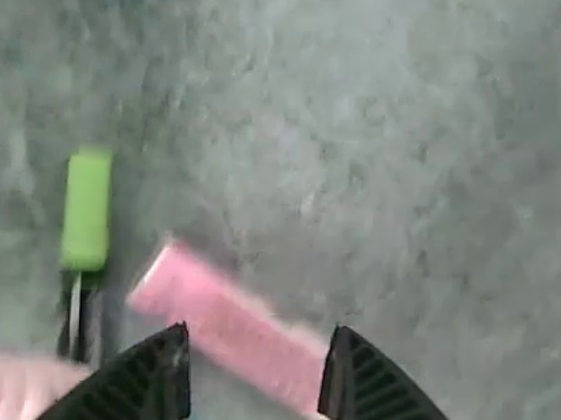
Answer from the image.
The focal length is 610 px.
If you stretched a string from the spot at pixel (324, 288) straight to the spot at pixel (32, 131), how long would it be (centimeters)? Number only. 8.4
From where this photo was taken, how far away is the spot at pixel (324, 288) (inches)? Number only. 6.5
